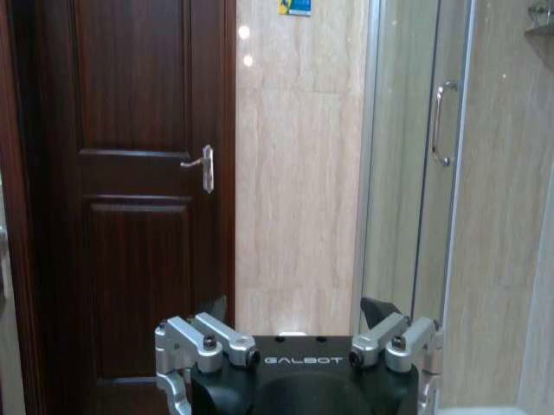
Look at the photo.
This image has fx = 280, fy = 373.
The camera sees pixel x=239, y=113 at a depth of 107.8 cm.
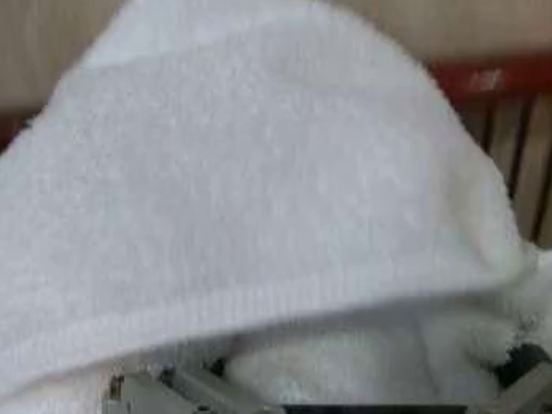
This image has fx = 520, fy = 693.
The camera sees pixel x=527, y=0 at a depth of 20.4 cm.
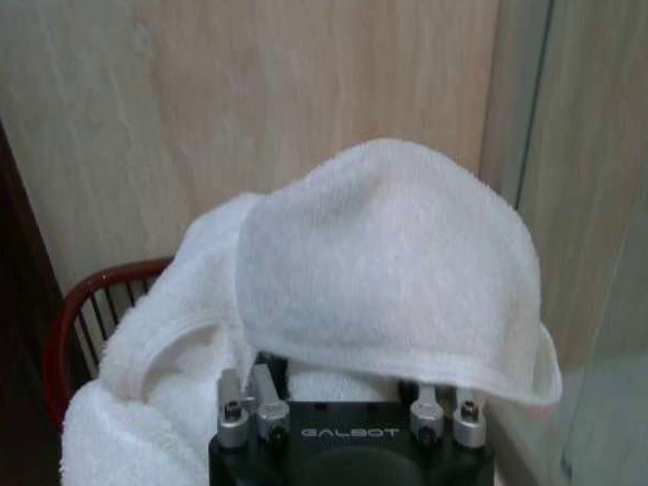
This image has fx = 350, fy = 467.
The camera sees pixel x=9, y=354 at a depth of 39.2 cm.
